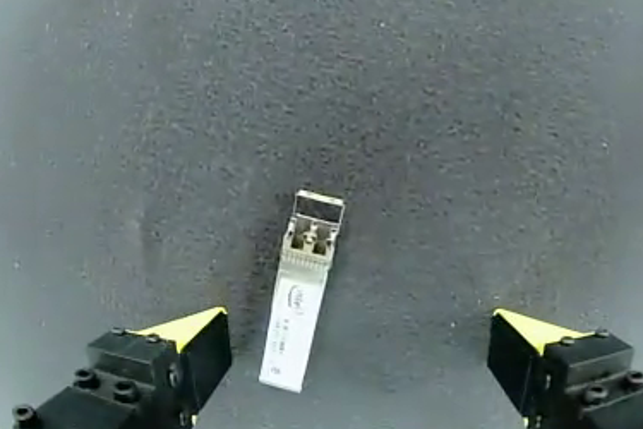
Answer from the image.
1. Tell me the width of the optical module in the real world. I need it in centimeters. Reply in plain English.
To fit around the optical module, the fingers should spread 1.4 cm.
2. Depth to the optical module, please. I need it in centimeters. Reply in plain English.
The depth of the optical module is 9.6 cm.
